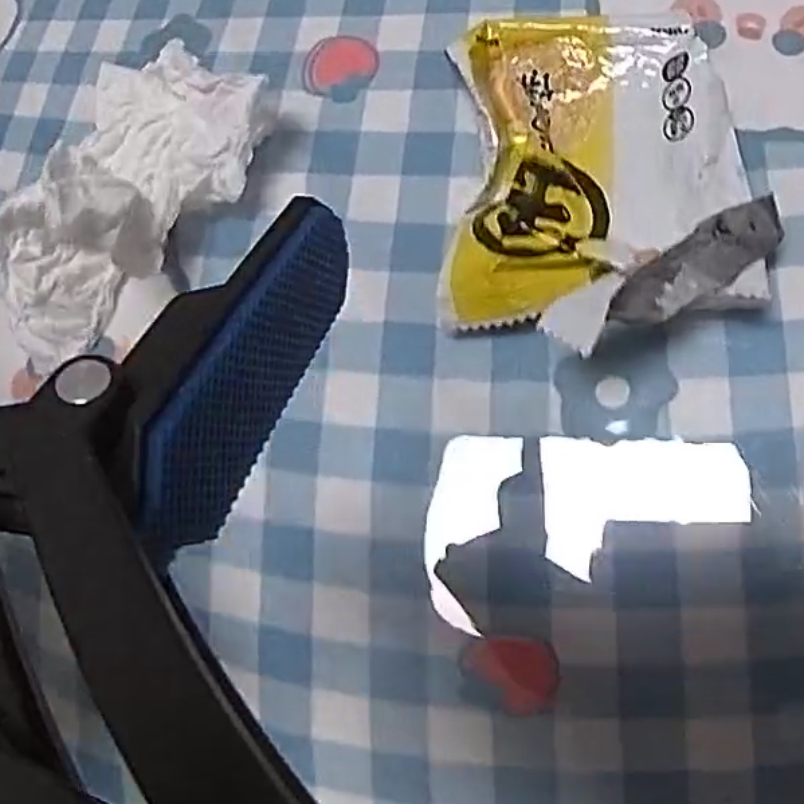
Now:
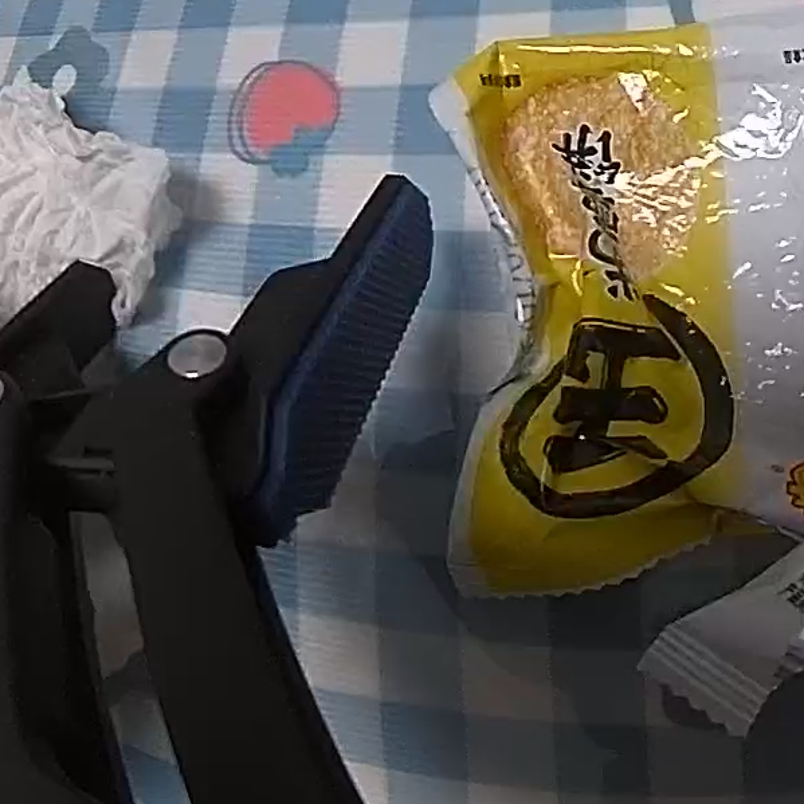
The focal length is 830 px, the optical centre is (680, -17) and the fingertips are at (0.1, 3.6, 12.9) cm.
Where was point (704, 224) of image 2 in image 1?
[599, 120]
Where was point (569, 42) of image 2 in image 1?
[527, 22]
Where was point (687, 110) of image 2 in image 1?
[594, 61]
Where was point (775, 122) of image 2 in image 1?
[643, 67]
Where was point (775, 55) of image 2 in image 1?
[646, 30]
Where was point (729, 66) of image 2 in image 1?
[619, 37]
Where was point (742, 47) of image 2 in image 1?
[628, 27]
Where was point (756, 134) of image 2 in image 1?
[632, 73]
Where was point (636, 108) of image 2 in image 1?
[565, 59]
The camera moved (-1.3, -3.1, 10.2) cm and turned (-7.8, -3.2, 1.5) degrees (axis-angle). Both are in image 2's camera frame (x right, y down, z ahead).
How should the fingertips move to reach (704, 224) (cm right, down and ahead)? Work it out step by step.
Match in image 1: (599, 120)
Lens distortion: small
Without the rotation = (599, 120) rotated by (7.8, 3.2, -1.5) degrees = (648, 7)
Parallax in y = 7 - 224 = -217 px
Pixels from centre = 7 - (-17) = 24 px
Depth = (focal length * move down - pixels from centre * move ahead) / parallax = (830 * (-3.1) - 24 * 10.2) / (-217) = (-2573 - 244.8) / (-217) = -2817.8 / (-217) = 13.0 cm
Right of the camera = (x - centre x) * depth / focal length = (704 - 680) * 13.0 / 830 = 0.4 cm
Down from the camera = (y - centre y) * depth / focal length = (224 - (-17)) * 13.0 / 830 = 3.8 cm
From the fingertips = (right, down, depth) - fingertips = (0.4, 3.8, 13.0) - (0.1, 3.6, 12.9) = (0.3, 0.2, 0.1) cm
Between the fingers? yes
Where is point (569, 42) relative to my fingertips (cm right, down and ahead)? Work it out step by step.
Match in image 1: (527, 22)
Lens distortion: small
Without the rotation = (527, 22) rotated by (7.8, 3.2, -1.5) degrees = (574, -88)
Parallax in y = -88 - 42 = -130 px
Pixels from centre = -88 - (-17) = -71 px
Depth = (focal length * move down - pixels from centre * move ahead) / parallax = (830 * (-3.1) - (-71) * 10.2) / (-130) = (-2573 - (-724.2)) / (-130) = -1848.8 / (-130) = 14.2 cm
Right of the camera = (x - centre x) * depth / focal length = (569 - 680) * 14.2 / 830 = -1.9 cm
Down from the camera = (y - centre y) * depth / focal length = (42 - (-17)) * 14.2 / 830 = 1.0 cm
From the fingertips = (right, down, depth) - fingertips = (-1.9, 1.0, 14.2) - (0.1, 3.6, 12.9) = (-2.0, -2.6, 1.3) cm
Between the fingers? no
